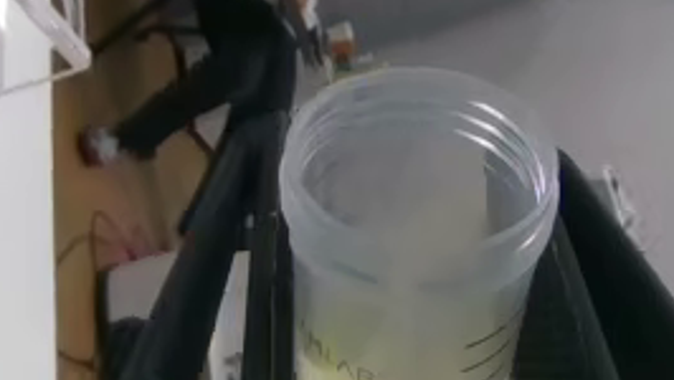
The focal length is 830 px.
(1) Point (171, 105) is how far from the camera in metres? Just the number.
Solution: 2.27
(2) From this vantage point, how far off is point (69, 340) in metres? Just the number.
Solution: 1.87
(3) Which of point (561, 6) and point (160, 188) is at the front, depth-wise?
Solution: point (160, 188)
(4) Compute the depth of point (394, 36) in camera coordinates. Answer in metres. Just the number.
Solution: 3.84
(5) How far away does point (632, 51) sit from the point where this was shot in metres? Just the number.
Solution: 3.56
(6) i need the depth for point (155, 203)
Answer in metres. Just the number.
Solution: 2.70
